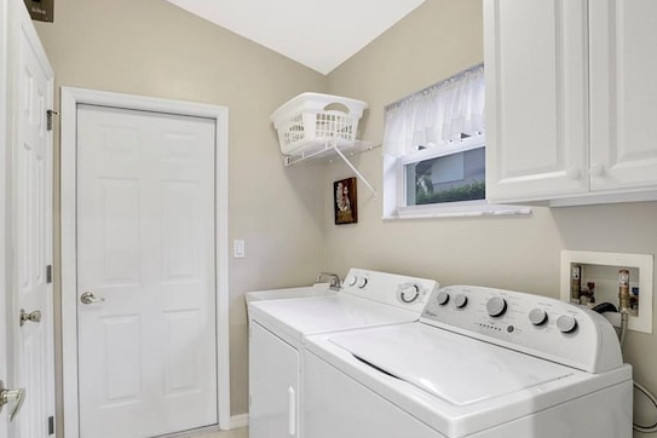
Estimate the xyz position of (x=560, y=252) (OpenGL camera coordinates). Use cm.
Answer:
(79, -11, -135)

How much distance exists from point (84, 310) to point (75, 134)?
0.98 m

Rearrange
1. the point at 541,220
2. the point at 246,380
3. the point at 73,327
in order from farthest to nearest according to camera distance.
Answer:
1. the point at 246,380
2. the point at 73,327
3. the point at 541,220

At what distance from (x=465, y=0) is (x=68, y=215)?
2.22m

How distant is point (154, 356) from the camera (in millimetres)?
2307

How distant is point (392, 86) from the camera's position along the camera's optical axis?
2171 mm

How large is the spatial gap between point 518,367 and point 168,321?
198cm

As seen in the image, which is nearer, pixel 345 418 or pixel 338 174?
pixel 345 418

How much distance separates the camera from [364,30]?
2271 mm

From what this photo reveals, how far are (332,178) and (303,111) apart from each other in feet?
2.14

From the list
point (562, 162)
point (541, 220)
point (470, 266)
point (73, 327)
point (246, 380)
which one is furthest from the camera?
point (246, 380)

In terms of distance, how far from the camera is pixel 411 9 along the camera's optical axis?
6.64 feet

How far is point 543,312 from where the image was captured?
3.93ft

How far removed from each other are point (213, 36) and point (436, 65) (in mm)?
1419

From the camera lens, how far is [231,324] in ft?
8.15

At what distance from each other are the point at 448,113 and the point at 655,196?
92cm

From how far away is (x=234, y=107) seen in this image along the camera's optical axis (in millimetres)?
2532

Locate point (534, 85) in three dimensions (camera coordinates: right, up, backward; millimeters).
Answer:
(564, 366, -1112)

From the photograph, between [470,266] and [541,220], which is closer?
[541,220]

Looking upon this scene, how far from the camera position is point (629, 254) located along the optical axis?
117cm

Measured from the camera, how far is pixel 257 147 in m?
2.60

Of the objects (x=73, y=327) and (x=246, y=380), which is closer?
(x=73, y=327)

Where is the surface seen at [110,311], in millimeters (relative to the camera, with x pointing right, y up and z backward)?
(-1263, -537, -2210)
